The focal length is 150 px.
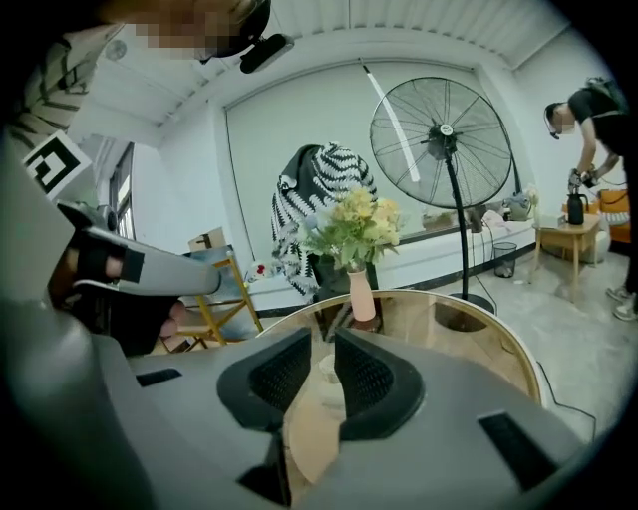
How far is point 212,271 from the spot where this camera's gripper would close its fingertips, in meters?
0.091

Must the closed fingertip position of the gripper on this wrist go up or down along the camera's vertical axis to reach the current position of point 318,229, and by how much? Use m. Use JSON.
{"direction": "up", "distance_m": 0.107}

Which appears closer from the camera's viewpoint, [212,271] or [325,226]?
[212,271]

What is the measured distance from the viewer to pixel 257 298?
4.419 ft

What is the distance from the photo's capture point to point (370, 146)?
114.9 cm

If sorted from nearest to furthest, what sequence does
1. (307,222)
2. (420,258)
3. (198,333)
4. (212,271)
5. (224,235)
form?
(212,271)
(307,222)
(198,333)
(420,258)
(224,235)

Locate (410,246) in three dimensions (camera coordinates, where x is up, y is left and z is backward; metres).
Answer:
(0.064, -0.808, -1.249)

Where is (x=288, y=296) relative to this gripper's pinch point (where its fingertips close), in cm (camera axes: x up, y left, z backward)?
(-32.8, 28.2, -118.7)

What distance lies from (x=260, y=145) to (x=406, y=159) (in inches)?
53.49

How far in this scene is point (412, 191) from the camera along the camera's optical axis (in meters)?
0.725

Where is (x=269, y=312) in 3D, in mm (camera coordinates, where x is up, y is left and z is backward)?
(-569, 497, -1359)

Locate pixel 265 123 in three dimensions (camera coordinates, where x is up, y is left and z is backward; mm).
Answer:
(1362, 577, -1222)

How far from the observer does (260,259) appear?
1.477 m

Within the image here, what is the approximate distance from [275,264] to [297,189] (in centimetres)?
85.8

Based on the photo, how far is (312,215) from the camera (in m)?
0.323

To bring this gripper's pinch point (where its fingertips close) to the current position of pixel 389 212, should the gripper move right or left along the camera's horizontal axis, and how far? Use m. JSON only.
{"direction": "right", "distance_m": 0.146}

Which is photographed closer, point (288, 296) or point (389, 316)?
point (389, 316)

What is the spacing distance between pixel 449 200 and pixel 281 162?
1370 mm

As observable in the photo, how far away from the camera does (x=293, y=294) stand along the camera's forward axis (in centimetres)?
128.2

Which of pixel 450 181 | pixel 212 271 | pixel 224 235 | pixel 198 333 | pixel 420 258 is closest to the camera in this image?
pixel 212 271

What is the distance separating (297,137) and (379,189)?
911mm

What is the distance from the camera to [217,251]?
3.499ft

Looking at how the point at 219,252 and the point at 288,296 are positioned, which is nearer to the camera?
the point at 219,252

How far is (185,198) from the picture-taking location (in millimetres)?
1282

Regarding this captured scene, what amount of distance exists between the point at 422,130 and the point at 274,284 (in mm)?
1514

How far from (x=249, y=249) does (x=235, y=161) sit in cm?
96.9

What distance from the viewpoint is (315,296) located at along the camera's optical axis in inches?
30.68
